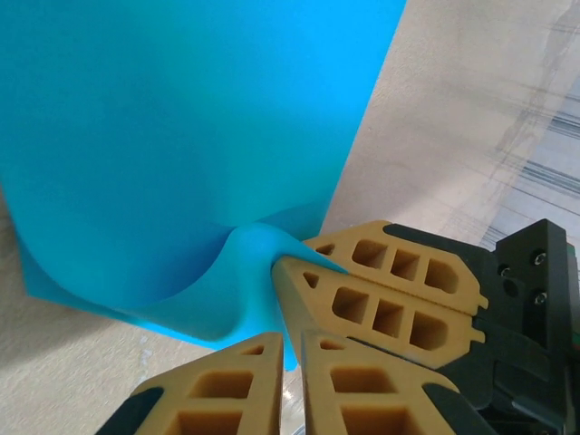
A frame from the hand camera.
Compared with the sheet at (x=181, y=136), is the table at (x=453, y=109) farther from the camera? Yes
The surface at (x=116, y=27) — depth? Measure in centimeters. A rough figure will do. 6 cm
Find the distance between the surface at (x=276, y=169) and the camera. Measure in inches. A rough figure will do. 4 in
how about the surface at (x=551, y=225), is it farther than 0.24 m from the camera No
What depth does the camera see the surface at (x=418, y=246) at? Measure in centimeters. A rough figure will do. 12 cm
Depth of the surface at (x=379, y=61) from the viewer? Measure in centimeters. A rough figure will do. 11 cm
